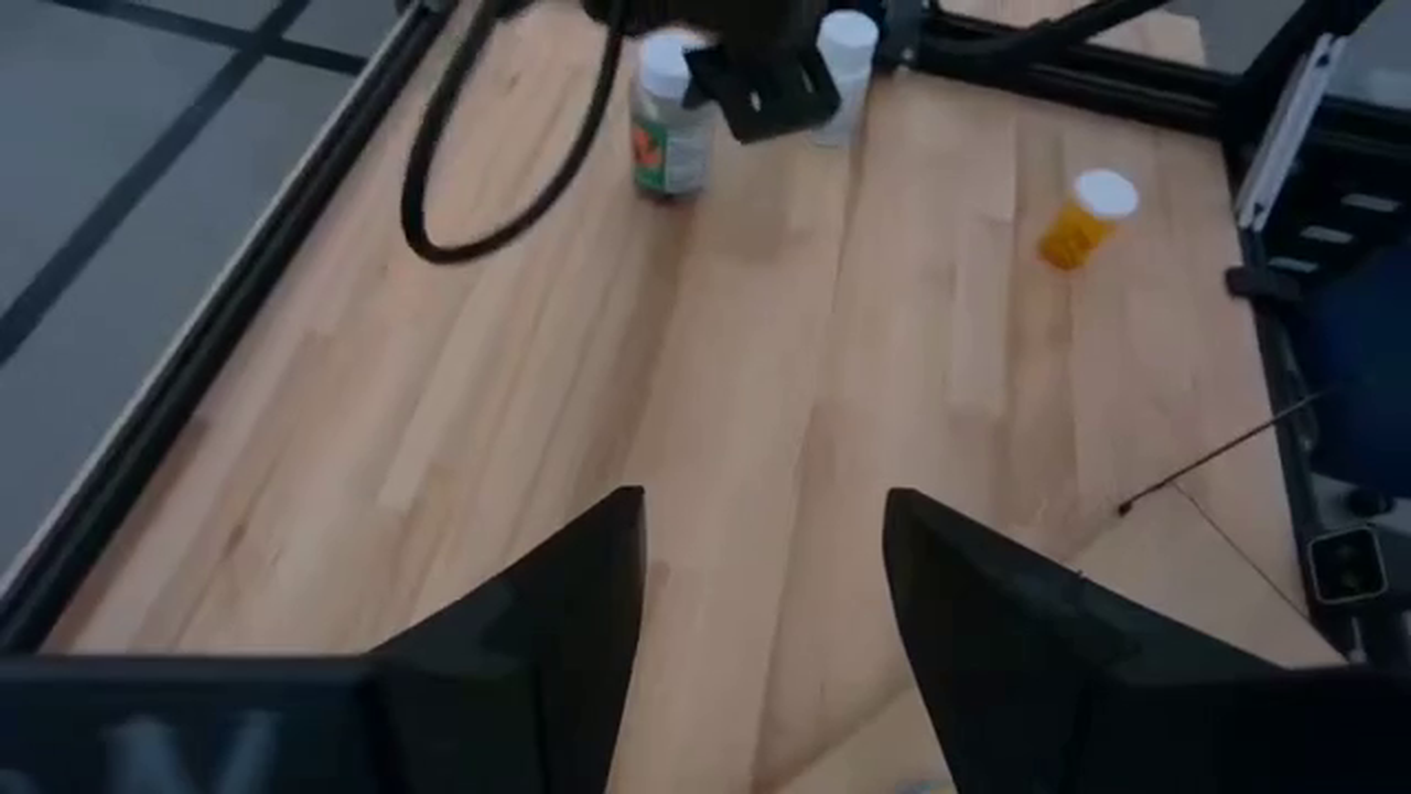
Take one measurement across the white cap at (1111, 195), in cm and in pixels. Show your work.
Real size ≈ 4.6 cm
Edges: (1076, 195), (1138, 195)
Apparent size = 1138 - 1076 = 62 px
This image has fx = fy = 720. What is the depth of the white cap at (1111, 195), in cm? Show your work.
Distance = focal length * real size / apparent size = 720 * 4.6 / 62 = 53.4 cm
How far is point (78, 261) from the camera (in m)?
1.504
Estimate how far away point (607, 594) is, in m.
0.078
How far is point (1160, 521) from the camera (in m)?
0.423
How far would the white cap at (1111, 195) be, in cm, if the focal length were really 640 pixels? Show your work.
Distance = focal length * real size / apparent size = 640 * 4.6 / 62 = 47.5 cm
